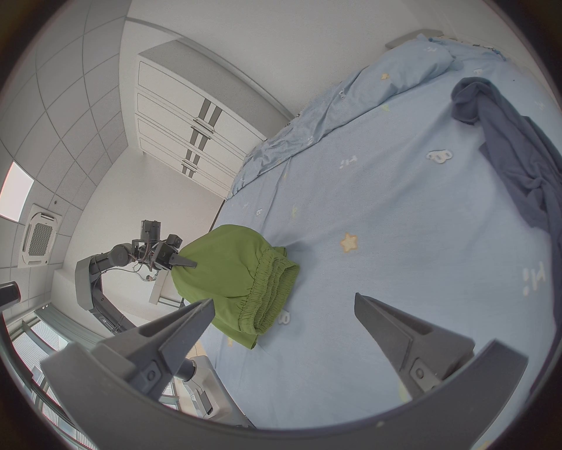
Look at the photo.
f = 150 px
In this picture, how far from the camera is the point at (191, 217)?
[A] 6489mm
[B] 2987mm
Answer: B
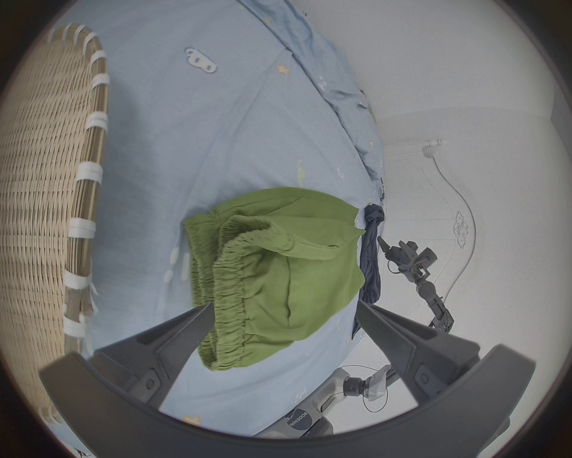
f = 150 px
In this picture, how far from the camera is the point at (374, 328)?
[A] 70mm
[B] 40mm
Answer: A
